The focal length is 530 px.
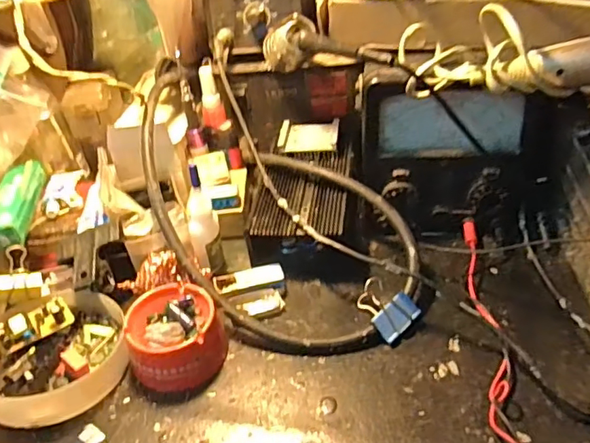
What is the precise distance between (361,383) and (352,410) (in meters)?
0.027

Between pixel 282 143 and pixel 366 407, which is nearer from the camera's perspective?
pixel 366 407

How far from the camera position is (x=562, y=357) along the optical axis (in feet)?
1.464

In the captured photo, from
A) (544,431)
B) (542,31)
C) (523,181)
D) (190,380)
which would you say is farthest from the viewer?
(523,181)

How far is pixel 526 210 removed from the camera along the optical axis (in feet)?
1.788

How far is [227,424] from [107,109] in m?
0.402

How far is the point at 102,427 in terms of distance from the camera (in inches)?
16.58

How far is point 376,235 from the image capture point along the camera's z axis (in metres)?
0.587

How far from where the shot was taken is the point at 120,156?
0.601 meters

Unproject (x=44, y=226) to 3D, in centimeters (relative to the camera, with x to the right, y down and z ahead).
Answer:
(-26.2, 0.5, 54.4)

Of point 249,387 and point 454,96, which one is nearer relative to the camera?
point 249,387

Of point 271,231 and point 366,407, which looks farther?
point 271,231

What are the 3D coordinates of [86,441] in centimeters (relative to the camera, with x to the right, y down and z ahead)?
(-16.2, 17.1, 40.7)

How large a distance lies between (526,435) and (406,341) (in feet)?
0.380

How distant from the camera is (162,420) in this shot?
1.400 ft

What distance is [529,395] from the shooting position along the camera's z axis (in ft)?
1.382

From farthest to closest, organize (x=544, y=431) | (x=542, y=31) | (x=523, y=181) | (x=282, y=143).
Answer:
(x=282, y=143) → (x=523, y=181) → (x=542, y=31) → (x=544, y=431)

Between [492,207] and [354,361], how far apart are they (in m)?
0.212

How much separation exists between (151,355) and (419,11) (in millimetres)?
384

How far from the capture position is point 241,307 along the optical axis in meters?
0.515

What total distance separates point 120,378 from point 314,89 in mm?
390

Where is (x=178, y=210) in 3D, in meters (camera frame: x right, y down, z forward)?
(-0.117, -0.011, 0.529)

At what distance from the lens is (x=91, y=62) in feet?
2.276
